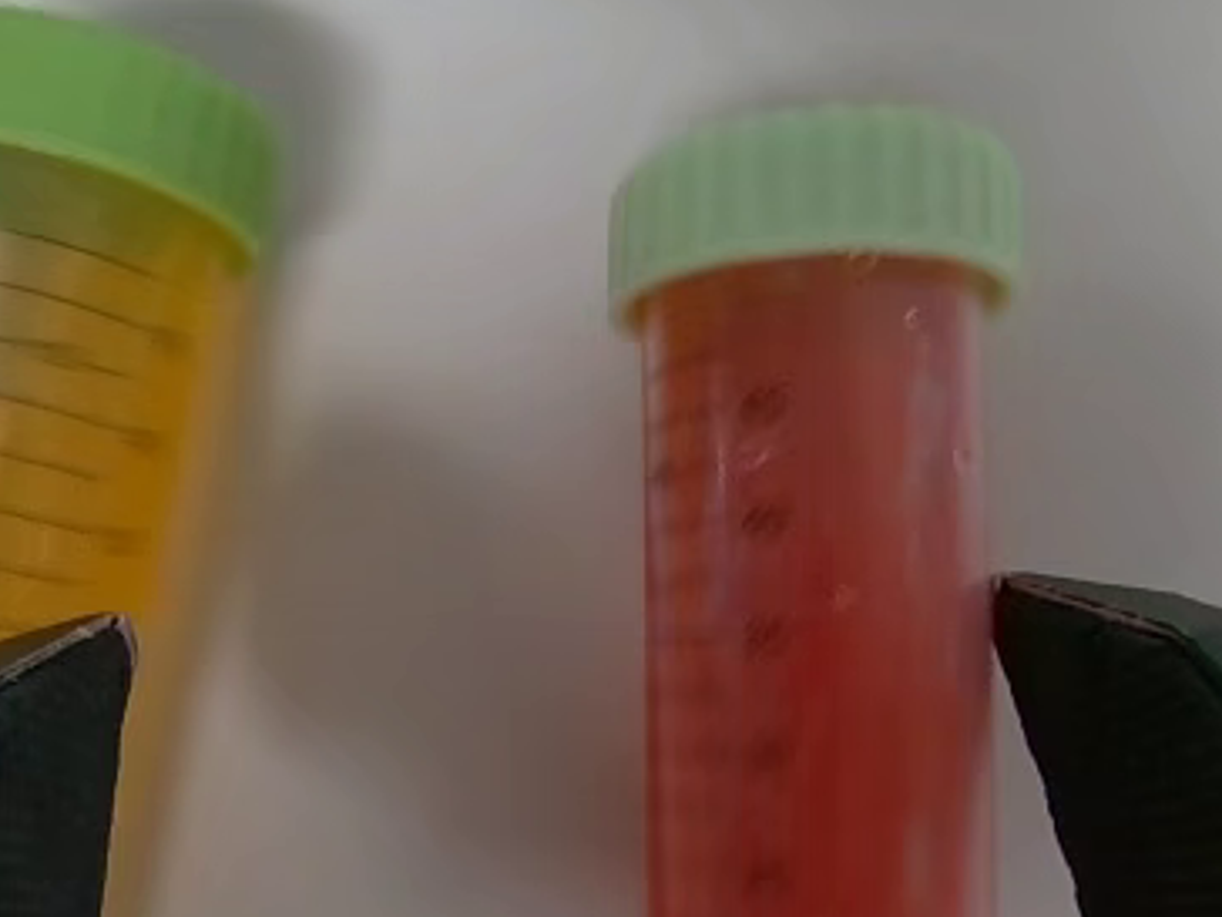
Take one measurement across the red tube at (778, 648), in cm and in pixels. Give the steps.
Real size ≈ 2.6 cm
Edges: (646, 648), (988, 648)
Size in the image = 988 - 646 = 342 px
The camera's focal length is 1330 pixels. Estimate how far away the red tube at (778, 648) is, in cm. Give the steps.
Distance from the camera = focal length * real size / size in the image = 1330 * 2.6 / 342 = 10.1 cm
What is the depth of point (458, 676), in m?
0.124
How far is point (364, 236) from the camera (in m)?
0.126
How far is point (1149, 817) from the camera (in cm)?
8.2
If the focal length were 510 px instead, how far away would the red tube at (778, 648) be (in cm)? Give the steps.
Distance from the camera = focal length * real size / size in the image = 510 * 2.6 / 342 = 3.9 cm
